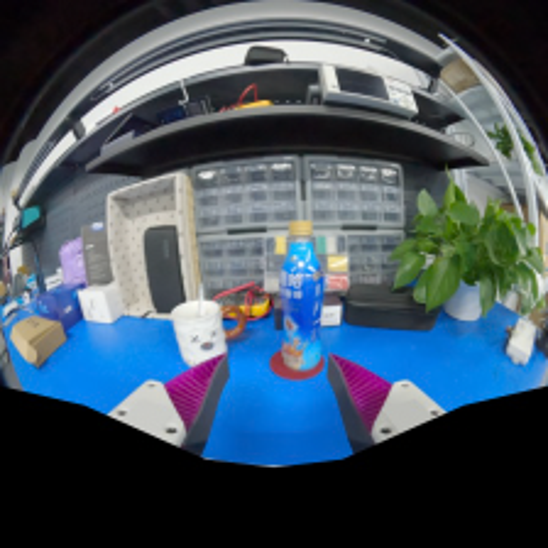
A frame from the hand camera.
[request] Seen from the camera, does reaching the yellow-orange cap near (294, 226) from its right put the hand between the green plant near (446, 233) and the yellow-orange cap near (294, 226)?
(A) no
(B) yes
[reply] (B)
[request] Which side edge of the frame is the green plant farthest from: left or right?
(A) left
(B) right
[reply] (A)
